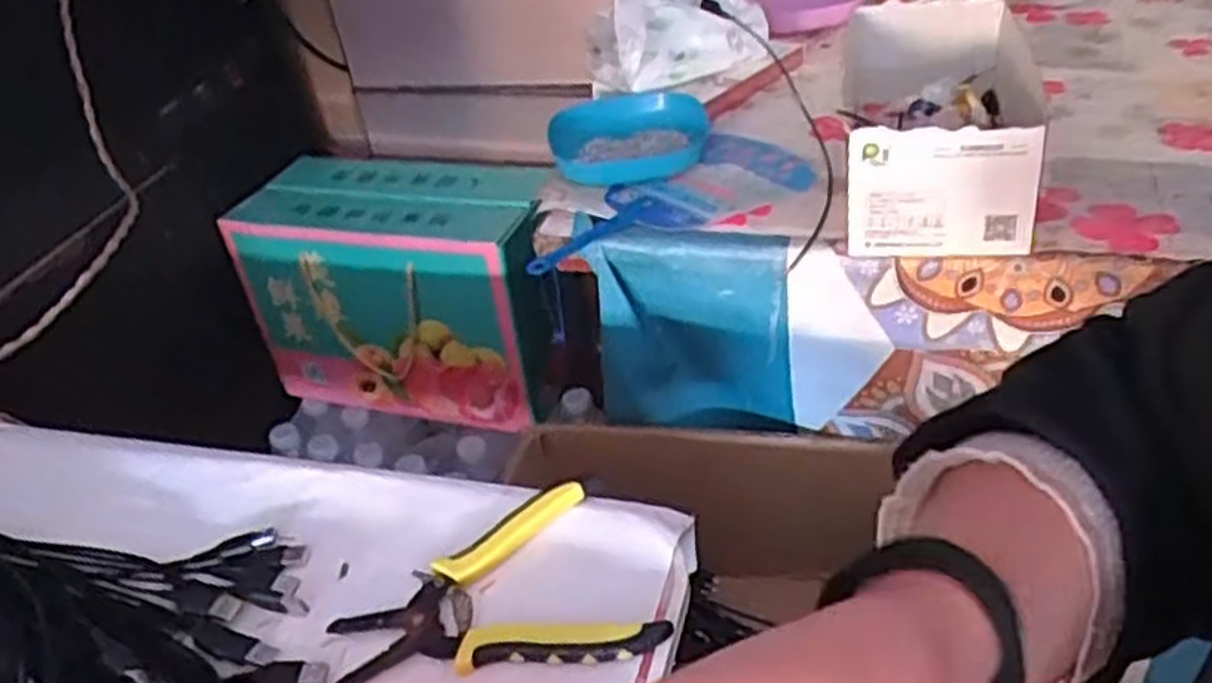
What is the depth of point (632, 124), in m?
0.821
